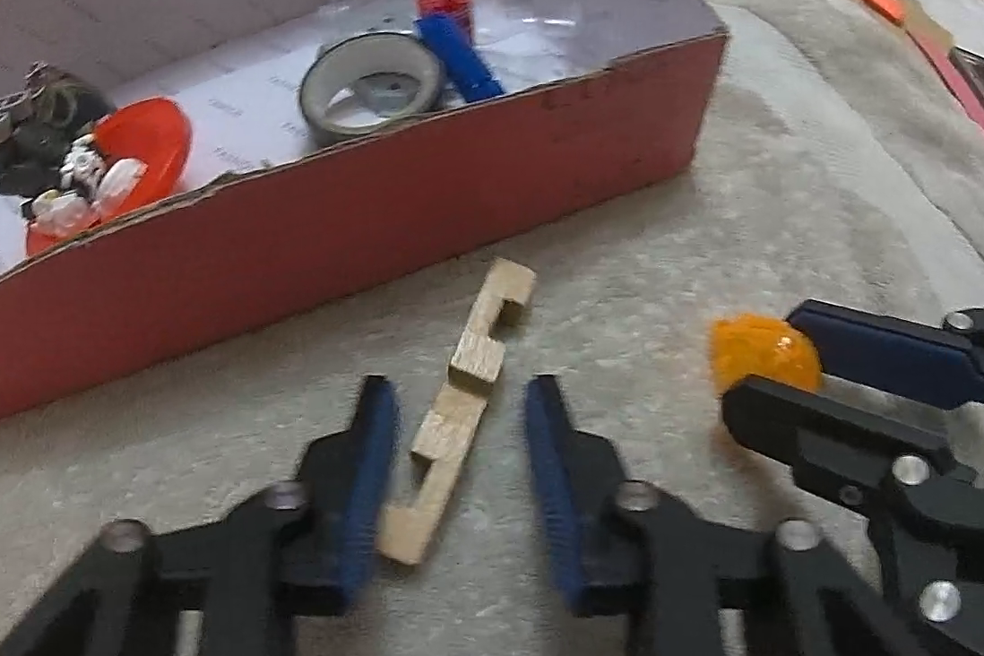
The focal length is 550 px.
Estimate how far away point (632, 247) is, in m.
0.153
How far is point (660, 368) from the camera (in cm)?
13.0
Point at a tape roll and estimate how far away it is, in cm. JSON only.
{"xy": [378, 58], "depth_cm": 18.4}
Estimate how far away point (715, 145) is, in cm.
18.0
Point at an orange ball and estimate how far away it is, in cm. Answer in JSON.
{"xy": [746, 345], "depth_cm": 11.7}
